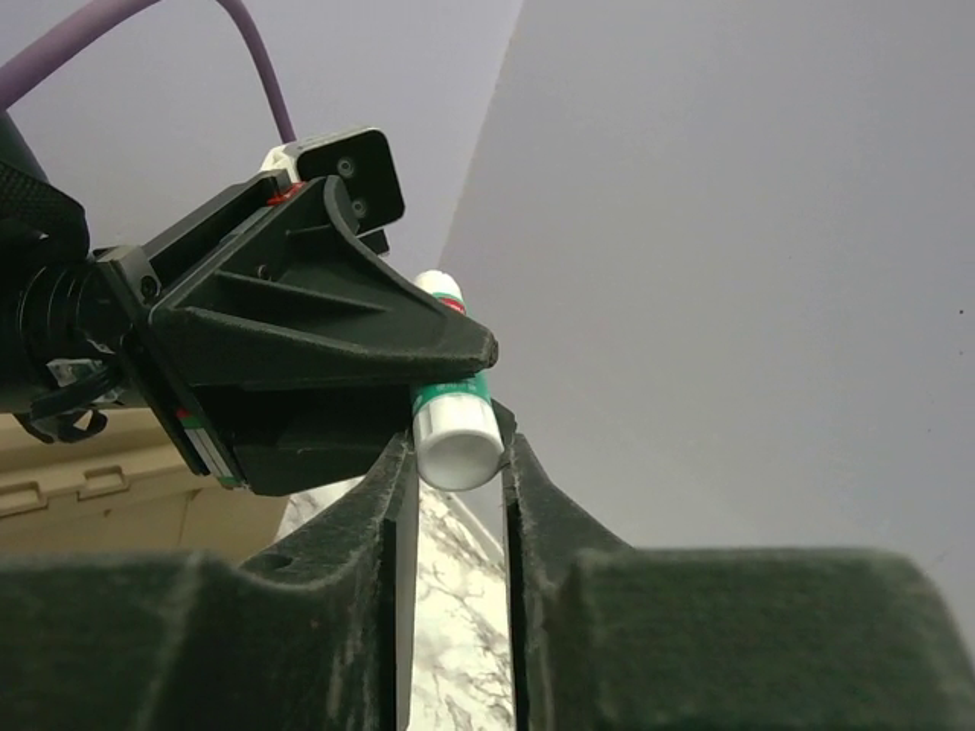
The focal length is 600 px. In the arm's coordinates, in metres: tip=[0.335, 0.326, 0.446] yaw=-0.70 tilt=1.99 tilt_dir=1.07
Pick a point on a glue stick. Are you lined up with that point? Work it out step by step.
Glue stick: at (456, 430)
Spot straight below the gripper: (468, 448)
Gap right in the image ≈ -0.007 m
Gap up in the image ≈ -0.015 m, ignoring height (the point only appears above the landing spot because of the viewpoint)
Image right, in the arm's axes = (cos(yaw), sin(yaw)) = (cos(-0.70), sin(-0.70)) = (0.765, -0.644)
Image up, in the arm's axes = (-sin(yaw), cos(yaw)) = (0.644, 0.765)
Move = gap right * image right + gap up * image up = -0.007 * (0.765, -0.644) + (-0.015) * (0.644, 0.765) = (-0.015, -0.007) m
New position = tip + move = (0.335, 0.326) + (-0.015, -0.007) = (0.320, 0.319) m
Length of the move = sqrt((-0.015)^2 + (-0.007)^2) = 0.017 m
Lined up (within 0.02 m)? 0.017 < 0.02, so yes
